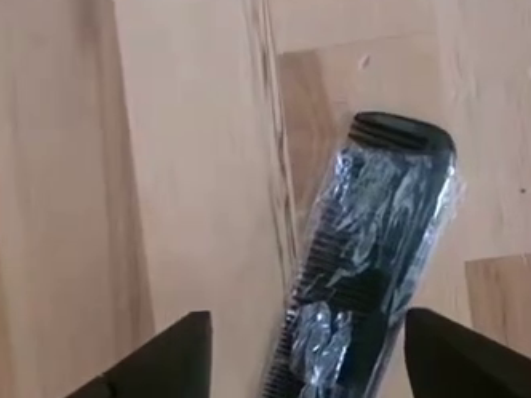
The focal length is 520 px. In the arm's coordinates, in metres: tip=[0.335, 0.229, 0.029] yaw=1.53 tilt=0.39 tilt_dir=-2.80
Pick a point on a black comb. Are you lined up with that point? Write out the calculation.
Black comb: pixel (362, 270)
Where the gripper would land: (324, 307)
Offset right in the picture ≈ 0.010 m
Offset up in the picture ≈ 0.010 m
Picture right, in the arm's axes = (cos(yaw), sin(yaw)) = (cos(1.53), sin(1.53)) = (0.041, 0.999)
Picture up, in the arm's axes = (-sin(yaw), cos(yaw)) = (-0.999, 0.041)
Move = offset right × picture right + offset up × picture up = 0.010 × (0.041, 0.999) + 0.010 × (-0.999, 0.041) = (-0.010, 0.010) m
New position = tip + move = (0.335, 0.229) + (-0.010, 0.010) = (0.325, 0.239) m
Distance to move = √((-0.010)² + 0.010²) = 0.014 m
Lined up (within 0.02 m)? 0.014 < 0.02, so yes
